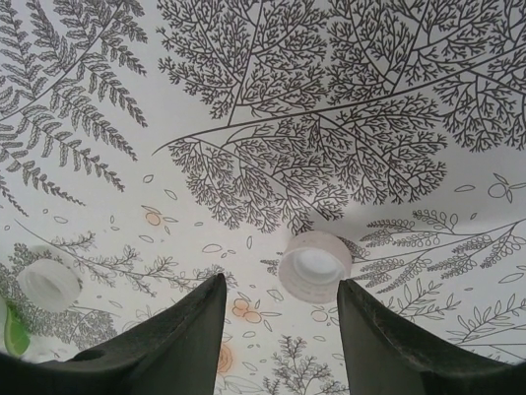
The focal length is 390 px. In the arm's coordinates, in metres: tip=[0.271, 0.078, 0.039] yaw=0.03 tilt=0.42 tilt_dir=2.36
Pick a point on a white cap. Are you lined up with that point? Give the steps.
White cap: pixel (315, 265)
Spot straight below the gripper: (296, 251)
Error right in the picture: about 0.009 m
Error up in the picture: about -0.008 m
Picture right, in the arm's axes = (cos(yaw), sin(yaw)) = (cos(0.03), sin(0.03)) = (1.000, 0.030)
Picture up, in the arm's axes = (-sin(yaw), cos(yaw)) = (-0.030, 1.000)
Move = error right * picture right + error up * picture up = 0.009 * (1.000, 0.030) + (-0.008) * (-0.030, 1.000) = (0.009, -0.008) m
New position = tip + move = (0.271, 0.078) + (0.009, -0.008) = (0.280, 0.070) m
Distance to move = sqrt(0.009^2 + (-0.008)^2) = 0.012 m
Lined up (within 0.02 m)? 0.012 < 0.02, so yes
